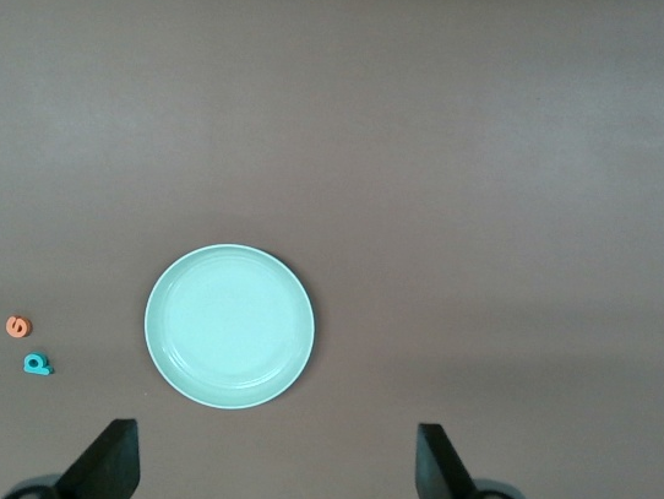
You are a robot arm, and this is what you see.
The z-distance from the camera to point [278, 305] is 56 cm.
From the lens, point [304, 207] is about 56 cm away.
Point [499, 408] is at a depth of 59 cm.
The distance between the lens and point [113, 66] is 54 cm.
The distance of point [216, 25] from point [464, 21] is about 28 cm.
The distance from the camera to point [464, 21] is 54 cm.
